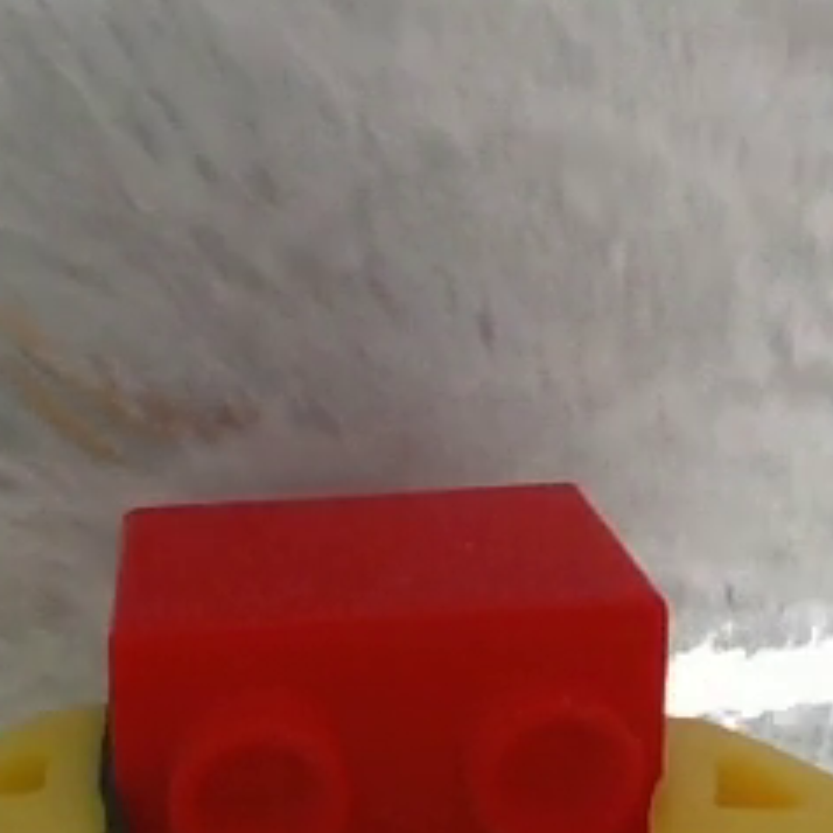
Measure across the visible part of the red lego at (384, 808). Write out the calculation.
Real span ≈ 2.9 cm
Edge pixels: (129, 823), (649, 793)
Apparent span = √((649 − 129)² + (823 − 793)²) = 521 px
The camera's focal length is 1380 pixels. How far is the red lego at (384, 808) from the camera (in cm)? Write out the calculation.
Distance = focal length × real span / apparent span = 1380 × 2.9 / 521 = 7.7 cm
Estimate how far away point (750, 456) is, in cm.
11.1
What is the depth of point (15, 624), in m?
0.106
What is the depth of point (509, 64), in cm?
10.4
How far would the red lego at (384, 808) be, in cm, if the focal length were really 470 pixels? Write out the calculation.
Distance = focal length × real span / apparent span = 470 × 2.9 / 521 = 2.6 cm
